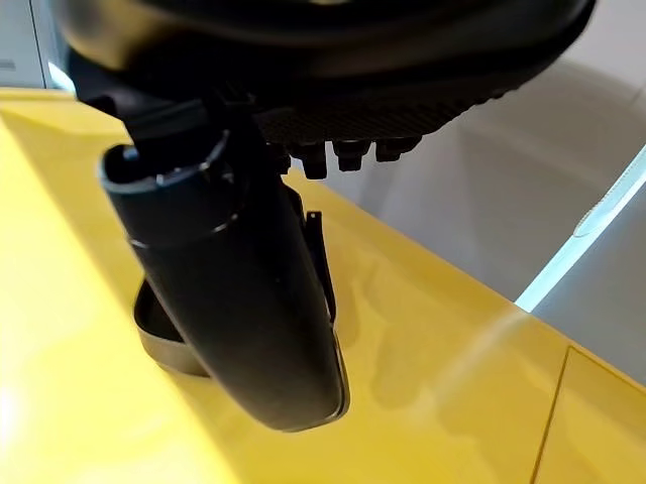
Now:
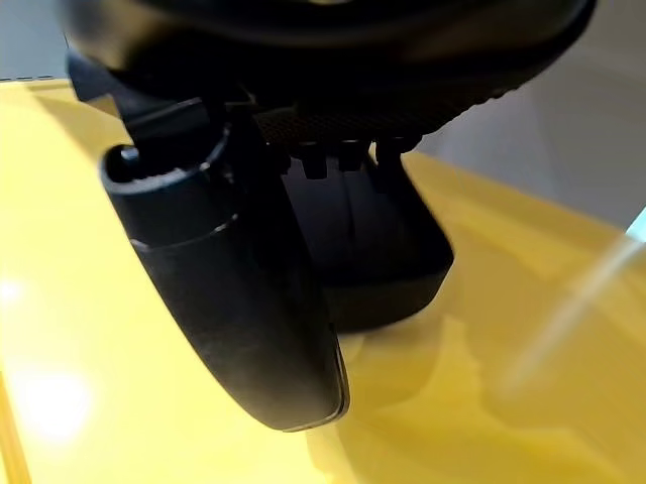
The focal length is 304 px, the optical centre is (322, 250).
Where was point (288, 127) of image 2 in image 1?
on the gripper
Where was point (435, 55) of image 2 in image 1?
on the gripper
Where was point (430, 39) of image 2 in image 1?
on the gripper
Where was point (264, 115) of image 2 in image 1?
on the gripper
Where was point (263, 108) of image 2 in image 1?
on the gripper
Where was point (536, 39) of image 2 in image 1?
on the gripper
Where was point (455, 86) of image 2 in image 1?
on the gripper
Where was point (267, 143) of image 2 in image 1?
on the gripper
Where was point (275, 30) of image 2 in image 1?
on the gripper
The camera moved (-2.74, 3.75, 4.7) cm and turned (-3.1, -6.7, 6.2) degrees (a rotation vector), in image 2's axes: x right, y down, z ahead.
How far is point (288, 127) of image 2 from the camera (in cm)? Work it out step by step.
Match in image 1: it moves with the camera, so can't triangulate
Depth ≈ 6.3 cm
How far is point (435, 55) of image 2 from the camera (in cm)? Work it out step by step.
Match in image 1: it moves with the camera, so can't triangulate
Depth ≈ 4.7 cm
